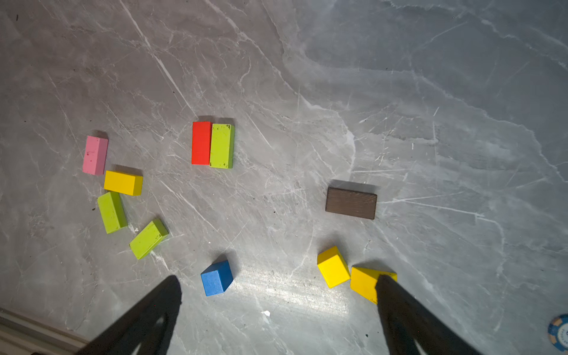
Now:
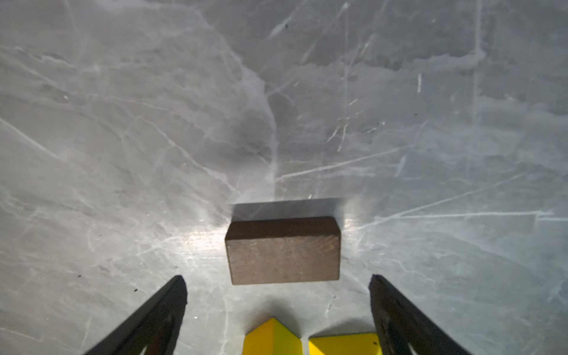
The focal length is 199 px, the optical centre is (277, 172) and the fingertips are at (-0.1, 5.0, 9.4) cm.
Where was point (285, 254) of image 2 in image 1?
[351, 200]
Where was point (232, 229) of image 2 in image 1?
[329, 189]
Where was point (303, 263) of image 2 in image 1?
[358, 206]
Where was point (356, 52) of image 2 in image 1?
[388, 132]
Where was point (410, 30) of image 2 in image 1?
[408, 128]
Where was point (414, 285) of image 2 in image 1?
[413, 244]
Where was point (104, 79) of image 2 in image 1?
[299, 126]
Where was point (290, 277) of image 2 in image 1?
[351, 212]
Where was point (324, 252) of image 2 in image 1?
[369, 203]
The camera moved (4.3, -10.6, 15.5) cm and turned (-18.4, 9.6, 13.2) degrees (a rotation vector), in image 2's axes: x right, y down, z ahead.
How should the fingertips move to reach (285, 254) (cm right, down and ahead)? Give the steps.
In image 1: (351, 200)
Lens distortion: small
With the camera's turn undone = (351, 200) rotated by (18.4, -9.6, -13.2) degrees = (313, 123)
Parallax in y = 123 - 254 = -131 px
Pixels from centre = 123 - 172 = -49 px
Depth = (focal length × move down - pixels from centre × move ahead) / parallax = (199 × (-10.6) - (-49) × 15.5) / (-131) = (-2109.4 - (-759.5)) / (-131) = -1349.9 / (-131) = 10.3 cm
Right of the camera ≈ 0.4 cm
Down from the camera ≈ 4.0 cm
Offset = (right, down, depth) - fingertips = (0.4, 4.0, 10.3) - (-0.1, 5.0, 9.4) = (0.5, -1.0, 0.9) cm
Is that point where the fingertips would close? maybe
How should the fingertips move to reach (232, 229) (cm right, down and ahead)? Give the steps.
In image 1: (329, 189)
Lens distortion: small
With the camera's turn undone = (329, 189) rotated by (18.4, -9.6, -13.2) degrees = (291, 116)
Parallax in y = 116 - 229 = -113 px
Pixels from centre = 116 - 172 = -56 px
Depth = (focal length × move down - pixels from centre × move ahead) / parallax = (199 × (-10.6) - (-56) × 15.5) / (-113) = (-2109.4 - (-868)) / (-113) = -1241.4 / (-113) = 11.0 cm
Right of the camera ≈ -2.5 cm
Down from the camera ≈ 2.9 cm
Offset = (right, down, depth) - fingertips = (-2.5, 2.9, 11.0) - (-0.1, 5.0, 9.4) = (-2.4, -2.1, 1.6) cm
Is that point where the fingertips would close? no
